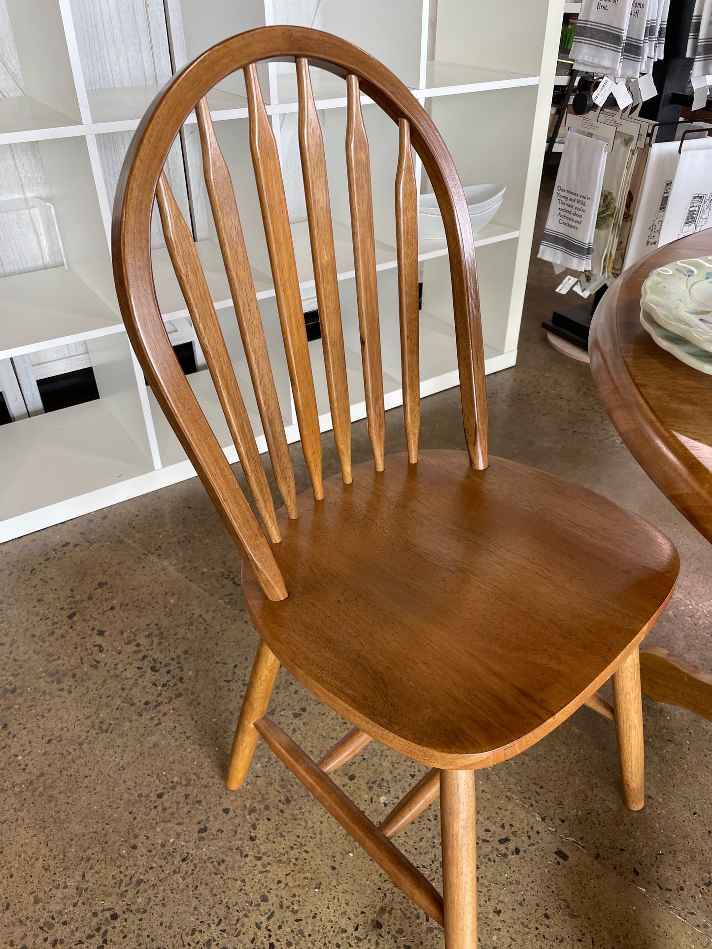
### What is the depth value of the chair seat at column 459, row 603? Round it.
97 cm

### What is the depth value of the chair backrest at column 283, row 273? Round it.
101 cm

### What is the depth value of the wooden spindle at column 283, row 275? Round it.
101 cm

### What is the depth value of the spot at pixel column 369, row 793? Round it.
128 cm

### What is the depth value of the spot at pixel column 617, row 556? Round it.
102 cm

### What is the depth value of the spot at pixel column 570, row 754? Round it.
133 cm

